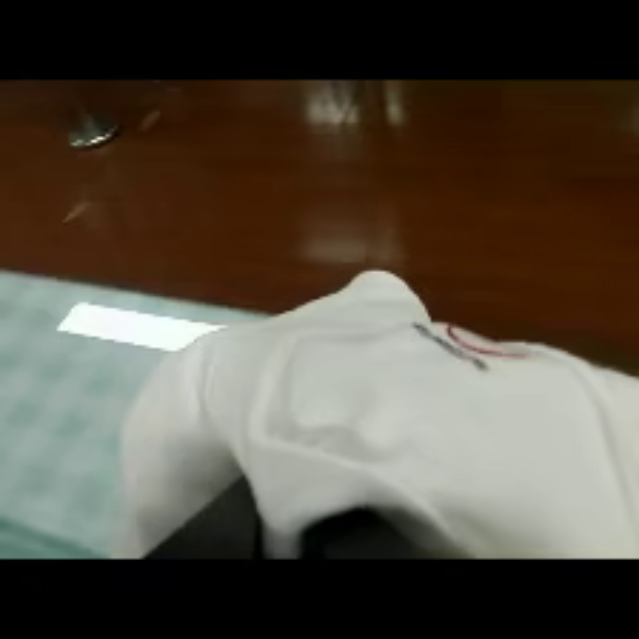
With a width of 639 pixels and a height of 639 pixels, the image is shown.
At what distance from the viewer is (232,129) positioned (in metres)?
1.088

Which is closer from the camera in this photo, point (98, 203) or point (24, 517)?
point (24, 517)

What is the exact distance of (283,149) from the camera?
3.345ft

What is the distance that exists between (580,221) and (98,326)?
620mm

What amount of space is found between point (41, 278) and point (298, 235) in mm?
388

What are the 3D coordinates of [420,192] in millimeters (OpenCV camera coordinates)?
(193, -219, 879)

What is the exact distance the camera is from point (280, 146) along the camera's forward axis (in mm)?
1025

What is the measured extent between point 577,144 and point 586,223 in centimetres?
16.0

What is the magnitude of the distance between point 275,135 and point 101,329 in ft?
1.416

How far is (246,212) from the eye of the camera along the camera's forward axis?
37.17 inches

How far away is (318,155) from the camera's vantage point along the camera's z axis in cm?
98.8

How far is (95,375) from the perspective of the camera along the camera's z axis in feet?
2.715

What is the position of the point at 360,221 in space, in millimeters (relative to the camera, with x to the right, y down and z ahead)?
(111, -179, 871)

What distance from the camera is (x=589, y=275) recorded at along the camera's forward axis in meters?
0.723

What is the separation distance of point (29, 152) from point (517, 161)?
2.756 feet

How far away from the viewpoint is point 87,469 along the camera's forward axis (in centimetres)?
74.6

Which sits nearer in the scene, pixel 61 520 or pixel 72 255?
pixel 61 520

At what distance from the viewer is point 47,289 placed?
3.103 feet

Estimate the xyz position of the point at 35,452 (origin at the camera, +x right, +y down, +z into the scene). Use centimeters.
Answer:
(-28.5, 11.5, 77.2)

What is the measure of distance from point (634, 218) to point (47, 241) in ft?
2.660
